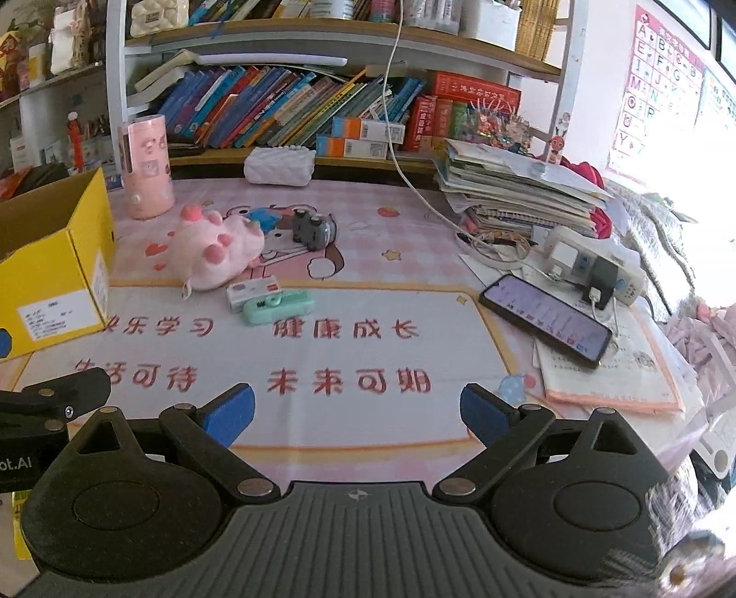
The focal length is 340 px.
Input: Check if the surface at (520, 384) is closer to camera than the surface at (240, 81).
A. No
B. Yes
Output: B.
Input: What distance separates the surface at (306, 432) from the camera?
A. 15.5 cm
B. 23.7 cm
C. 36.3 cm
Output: B.
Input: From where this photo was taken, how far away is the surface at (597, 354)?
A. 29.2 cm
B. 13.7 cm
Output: A.
